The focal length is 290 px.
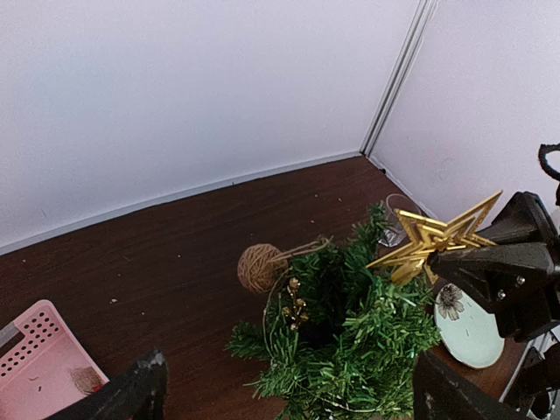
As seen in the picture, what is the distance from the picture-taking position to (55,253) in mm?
419

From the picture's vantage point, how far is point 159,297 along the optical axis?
1.392 ft

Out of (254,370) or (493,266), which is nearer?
(493,266)

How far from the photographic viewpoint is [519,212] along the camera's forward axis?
16.4 cm

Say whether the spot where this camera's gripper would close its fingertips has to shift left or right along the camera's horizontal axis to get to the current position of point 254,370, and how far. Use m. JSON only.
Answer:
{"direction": "left", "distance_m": 0.048}

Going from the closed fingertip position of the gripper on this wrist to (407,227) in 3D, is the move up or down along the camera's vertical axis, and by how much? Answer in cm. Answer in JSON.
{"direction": "up", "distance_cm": 4.8}

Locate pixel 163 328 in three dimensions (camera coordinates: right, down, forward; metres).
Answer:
(-0.185, 0.164, 0.393)

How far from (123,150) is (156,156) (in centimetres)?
6.8

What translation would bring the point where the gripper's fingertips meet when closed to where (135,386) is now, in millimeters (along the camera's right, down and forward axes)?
(-46, -3, -23)

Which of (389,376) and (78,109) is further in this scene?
(78,109)

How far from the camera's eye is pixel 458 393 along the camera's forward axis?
61 mm

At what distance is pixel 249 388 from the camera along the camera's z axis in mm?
363

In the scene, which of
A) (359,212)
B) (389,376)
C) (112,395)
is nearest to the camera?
(112,395)

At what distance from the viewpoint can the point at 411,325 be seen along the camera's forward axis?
216mm

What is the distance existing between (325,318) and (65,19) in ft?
1.619

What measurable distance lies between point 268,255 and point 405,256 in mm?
161

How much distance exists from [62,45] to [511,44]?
2.796 feet

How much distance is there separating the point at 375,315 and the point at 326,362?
56 millimetres

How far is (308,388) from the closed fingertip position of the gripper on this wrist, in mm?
122

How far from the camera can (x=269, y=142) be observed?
0.669 meters

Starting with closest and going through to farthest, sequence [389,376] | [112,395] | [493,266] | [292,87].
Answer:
[112,395]
[493,266]
[389,376]
[292,87]

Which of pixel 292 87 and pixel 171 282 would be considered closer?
pixel 171 282

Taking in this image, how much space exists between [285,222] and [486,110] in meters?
0.551

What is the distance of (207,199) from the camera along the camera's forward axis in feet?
1.955

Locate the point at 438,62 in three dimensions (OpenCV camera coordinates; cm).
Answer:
(39.3, -40.5, 62.1)

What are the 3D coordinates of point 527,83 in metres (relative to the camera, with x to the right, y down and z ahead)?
(0.531, -0.299, 0.454)

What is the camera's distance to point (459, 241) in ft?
0.509
